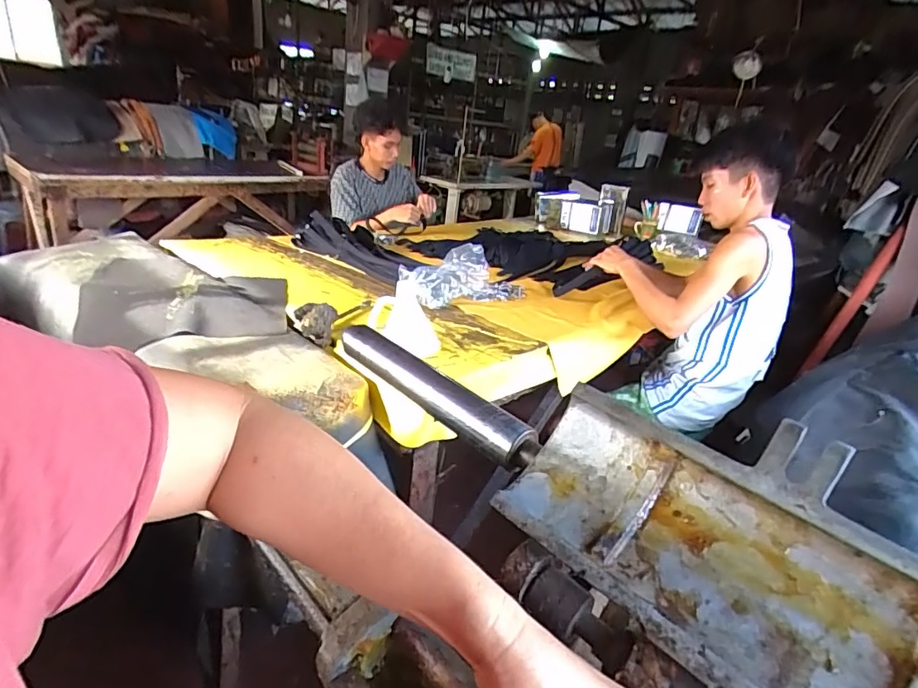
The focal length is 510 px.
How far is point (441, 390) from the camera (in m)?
0.472
